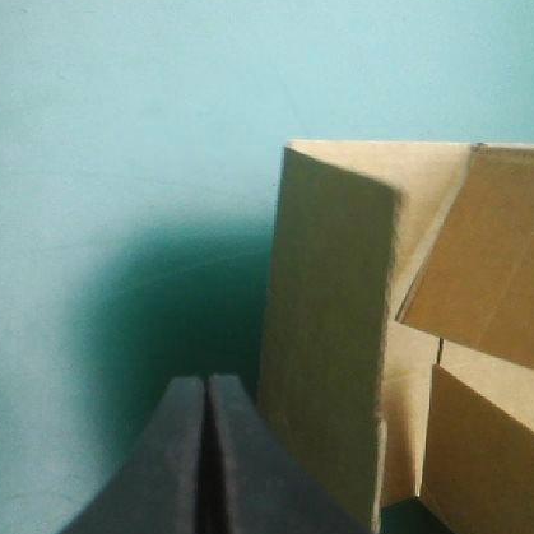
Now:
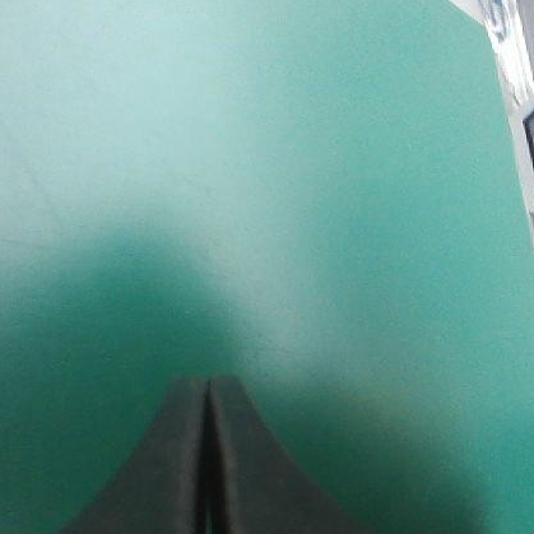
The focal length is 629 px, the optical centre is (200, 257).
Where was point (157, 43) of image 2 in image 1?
[444, 43]
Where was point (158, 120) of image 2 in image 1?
[439, 113]
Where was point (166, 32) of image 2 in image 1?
[454, 32]
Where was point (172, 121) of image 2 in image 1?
[453, 115]
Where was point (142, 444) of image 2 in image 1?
on the gripper
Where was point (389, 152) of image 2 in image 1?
out of view
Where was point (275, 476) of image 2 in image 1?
on the gripper
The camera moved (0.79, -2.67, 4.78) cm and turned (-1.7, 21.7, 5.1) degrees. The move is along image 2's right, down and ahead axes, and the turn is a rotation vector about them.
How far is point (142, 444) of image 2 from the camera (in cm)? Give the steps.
In image 1: it moves with the camera, so can't triangulate
Depth by eye ≈ 8.9 cm
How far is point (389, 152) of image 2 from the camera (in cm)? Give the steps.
In image 1: out of view, so can't triangulate
Depth by eye ≈ 55.2 cm
